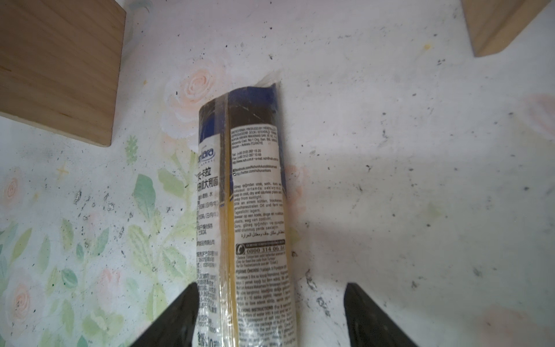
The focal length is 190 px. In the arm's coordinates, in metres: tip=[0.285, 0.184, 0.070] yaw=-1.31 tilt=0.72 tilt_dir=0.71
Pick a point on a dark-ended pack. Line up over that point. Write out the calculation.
Dark-ended pack: pixel (252, 186)
Where the gripper would land: (293, 271)
Offset right in the image ≈ -0.026 m
Offset up in the image ≈ 0.057 m
Image right, in the arm's axes = (cos(yaw), sin(yaw)) = (cos(-1.31), sin(-1.31)) = (0.258, -0.966)
Image up, in the arm's axes = (-sin(yaw), cos(yaw)) = (0.966, 0.258)
Move = offset right · image right + offset up · image up = -0.026 · (0.258, -0.966) + 0.057 · (0.966, 0.258) = (0.048, 0.040) m
Goal = tip + move = (0.285, 0.184) + (0.048, 0.040) = (0.333, 0.224) m
Distance to move = √(0.048² + 0.040²) = 0.062 m
Already lined up (within 0.02 m)? 0.062 ≥ 0.02, so no
